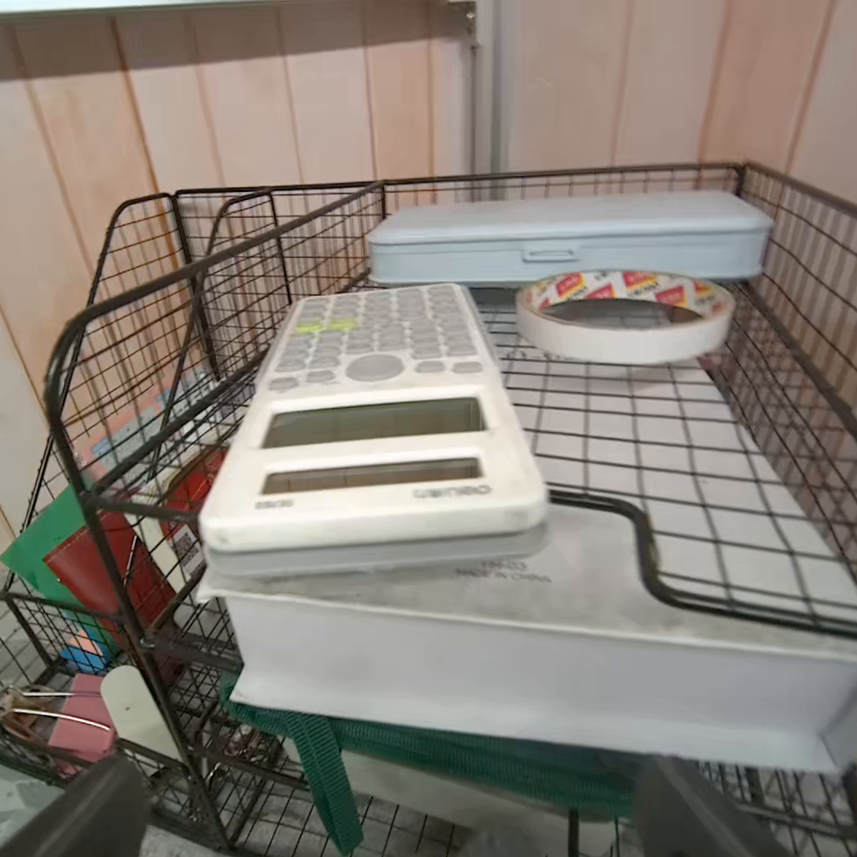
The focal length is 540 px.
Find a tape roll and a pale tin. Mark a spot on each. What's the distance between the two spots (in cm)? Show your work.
Tape roll: at (623, 334), depth: about 20.1 cm
Pale tin: at (571, 235), depth: about 27.6 cm
Offset across the image: about 6.6 cm
Depth offset = 27.6 - 20.1 = 7.5 cm
Distance = sqrt(offset across the image^2 + depth offset^2) = sqrt(6.6^2 + 7.5^2) = 10.0 cm
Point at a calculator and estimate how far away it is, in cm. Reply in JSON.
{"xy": [379, 418], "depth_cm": 15.3}
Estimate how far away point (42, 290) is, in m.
0.421
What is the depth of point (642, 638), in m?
0.130
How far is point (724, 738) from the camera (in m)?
0.138
